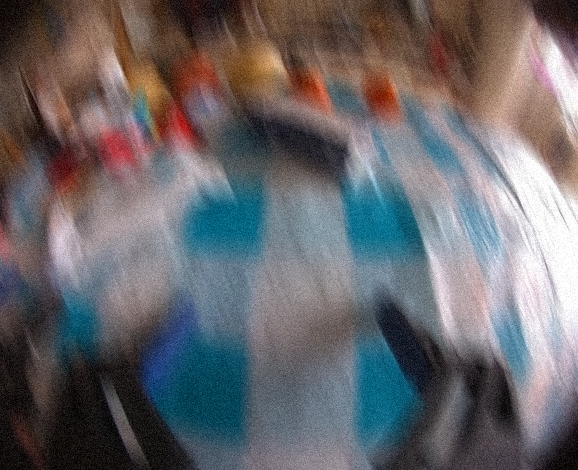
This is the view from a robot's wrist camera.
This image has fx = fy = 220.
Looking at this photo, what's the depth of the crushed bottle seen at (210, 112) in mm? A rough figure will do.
203mm
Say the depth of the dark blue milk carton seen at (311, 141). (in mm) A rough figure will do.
165mm
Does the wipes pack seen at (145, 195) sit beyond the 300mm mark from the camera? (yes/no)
no
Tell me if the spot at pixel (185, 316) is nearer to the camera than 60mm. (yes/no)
no
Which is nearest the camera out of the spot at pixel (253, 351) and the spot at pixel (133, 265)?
the spot at pixel (253, 351)
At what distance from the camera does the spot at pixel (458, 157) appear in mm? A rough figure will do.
198mm
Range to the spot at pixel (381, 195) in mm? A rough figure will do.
160mm
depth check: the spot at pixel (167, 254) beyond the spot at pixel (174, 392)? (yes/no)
yes
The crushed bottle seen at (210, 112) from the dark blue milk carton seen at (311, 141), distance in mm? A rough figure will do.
124mm
